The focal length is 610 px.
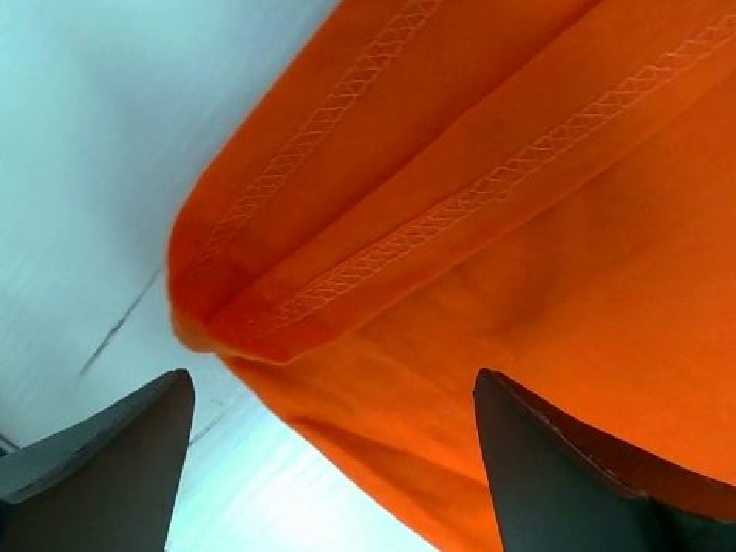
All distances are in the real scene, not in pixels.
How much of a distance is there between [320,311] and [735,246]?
10.1cm

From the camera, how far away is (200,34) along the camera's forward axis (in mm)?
142

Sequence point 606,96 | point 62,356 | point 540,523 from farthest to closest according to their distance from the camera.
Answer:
point 62,356, point 606,96, point 540,523

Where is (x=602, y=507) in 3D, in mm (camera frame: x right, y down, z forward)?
(31, 31, 80)

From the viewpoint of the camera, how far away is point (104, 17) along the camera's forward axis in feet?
0.469

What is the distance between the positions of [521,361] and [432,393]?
26mm

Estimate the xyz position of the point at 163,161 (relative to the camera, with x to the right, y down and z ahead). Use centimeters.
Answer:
(-5.2, -2.9, 15.4)

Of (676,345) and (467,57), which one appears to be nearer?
(467,57)

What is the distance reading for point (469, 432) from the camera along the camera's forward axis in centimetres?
17.4

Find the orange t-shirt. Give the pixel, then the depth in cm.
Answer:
(614, 243), 15.0 cm

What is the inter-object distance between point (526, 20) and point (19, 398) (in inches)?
7.20

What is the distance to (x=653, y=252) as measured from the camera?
15.0cm

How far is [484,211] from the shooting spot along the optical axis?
0.145m

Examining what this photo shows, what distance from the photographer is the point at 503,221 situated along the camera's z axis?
14.6 cm

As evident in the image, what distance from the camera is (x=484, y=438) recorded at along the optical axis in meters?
0.145

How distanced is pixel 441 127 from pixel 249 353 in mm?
78

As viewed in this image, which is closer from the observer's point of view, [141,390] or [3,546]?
[3,546]

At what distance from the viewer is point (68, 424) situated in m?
0.191
